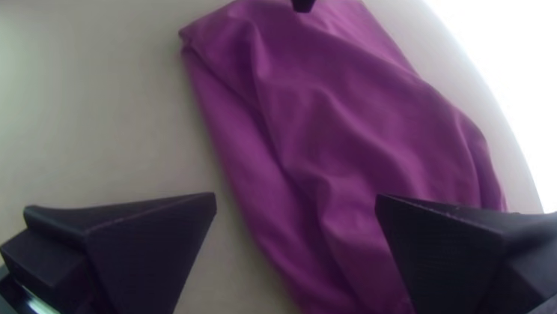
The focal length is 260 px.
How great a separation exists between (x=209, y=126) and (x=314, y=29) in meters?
0.09

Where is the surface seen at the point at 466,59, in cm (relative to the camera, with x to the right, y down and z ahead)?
(28.0, -14.1, 28.9)

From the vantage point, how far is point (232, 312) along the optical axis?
12.2 centimetres

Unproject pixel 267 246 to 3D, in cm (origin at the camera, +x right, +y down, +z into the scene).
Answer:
(-0.6, 4.8, 13.3)

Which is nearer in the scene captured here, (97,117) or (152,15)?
(97,117)

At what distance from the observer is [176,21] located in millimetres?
169

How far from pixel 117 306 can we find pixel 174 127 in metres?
0.11

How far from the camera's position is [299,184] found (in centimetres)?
13.4

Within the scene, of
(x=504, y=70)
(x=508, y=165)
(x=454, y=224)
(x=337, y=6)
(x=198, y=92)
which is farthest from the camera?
(x=504, y=70)

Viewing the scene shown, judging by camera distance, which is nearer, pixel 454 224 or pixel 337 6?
pixel 454 224

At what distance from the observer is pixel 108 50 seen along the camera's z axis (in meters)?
0.15

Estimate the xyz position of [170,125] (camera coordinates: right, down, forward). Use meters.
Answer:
(-0.066, -0.018, 0.145)

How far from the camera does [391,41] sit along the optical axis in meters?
0.21

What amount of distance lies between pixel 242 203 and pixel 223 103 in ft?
0.20

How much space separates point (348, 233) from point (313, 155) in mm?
43

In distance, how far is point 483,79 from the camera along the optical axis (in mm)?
290

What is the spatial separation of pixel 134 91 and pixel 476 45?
54.5 centimetres

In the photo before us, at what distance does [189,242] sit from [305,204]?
2.55 inches

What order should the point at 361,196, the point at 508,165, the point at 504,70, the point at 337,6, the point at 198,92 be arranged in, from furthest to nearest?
the point at 504,70 → the point at 508,165 → the point at 337,6 → the point at 198,92 → the point at 361,196

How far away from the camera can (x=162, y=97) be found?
149 mm

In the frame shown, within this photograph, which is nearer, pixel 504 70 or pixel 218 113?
pixel 218 113

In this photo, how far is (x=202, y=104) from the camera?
15.1 centimetres

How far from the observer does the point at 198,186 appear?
0.14 meters
